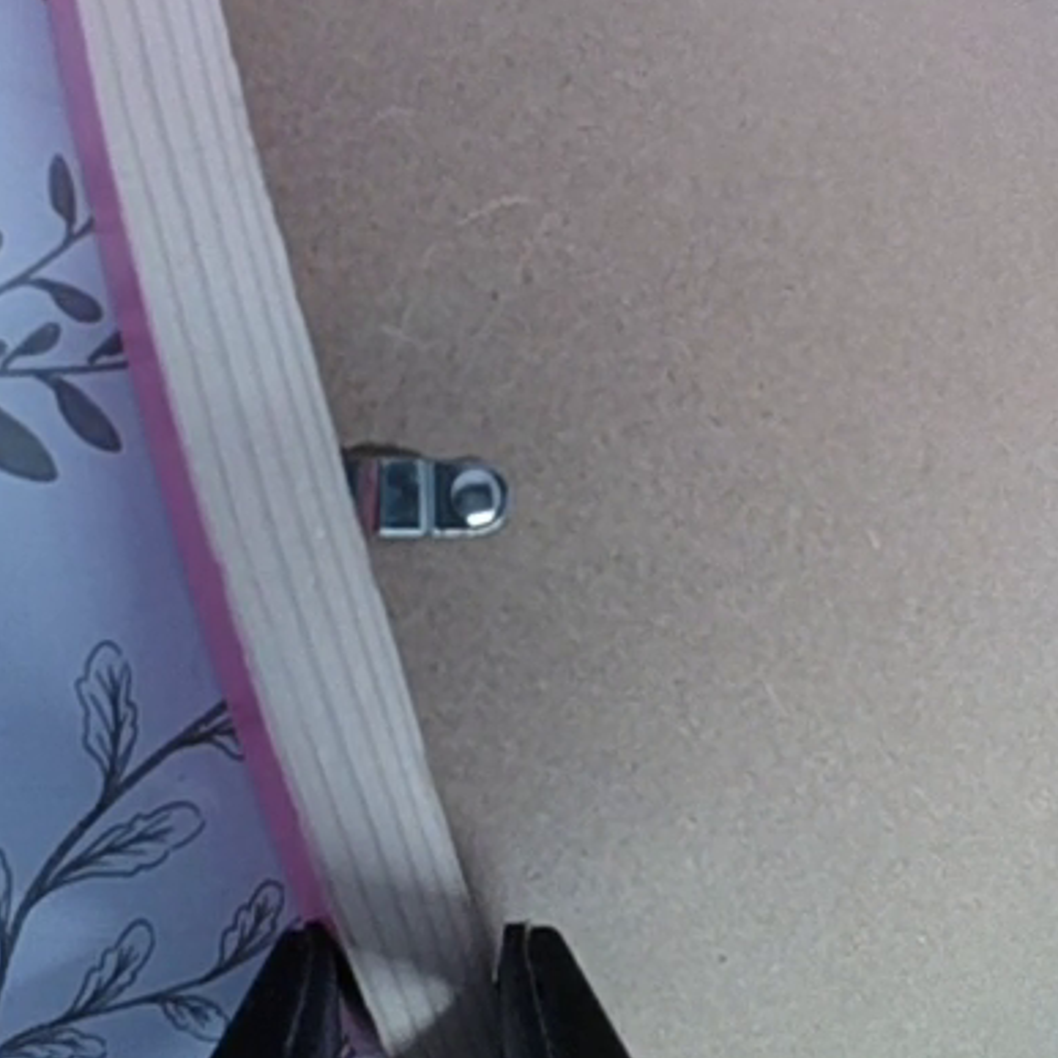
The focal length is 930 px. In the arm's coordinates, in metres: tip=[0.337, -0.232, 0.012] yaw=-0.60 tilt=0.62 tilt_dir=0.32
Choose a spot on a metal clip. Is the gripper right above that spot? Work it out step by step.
Metal clip: pixel (408, 496)
Where the gripper would land: (411, 960)
Gap right in the image ~ 0.001 m
Gap up in the image ~ 0.052 m
Image right, in the arm's axes = (cos(yaw), sin(yaw)) = (cos(-0.60), sin(-0.60)) = (0.825, -0.565)
Image up, in the arm's axes = (-sin(yaw), cos(yaw)) = (0.565, 0.825)
Move = gap right * image right + gap up * image up = 0.001 * (0.825, -0.565) + 0.052 * (0.565, 0.825) = (0.030, 0.042) m
Target = tip + move = (0.337, -0.232) + (0.030, 0.042) = (0.367, -0.190) m
Length of the move = sqrt(0.030**2 + 0.042**2) = 0.052 m
Lined up (within 0.02 m)? 0.052 >= 0.02, so no
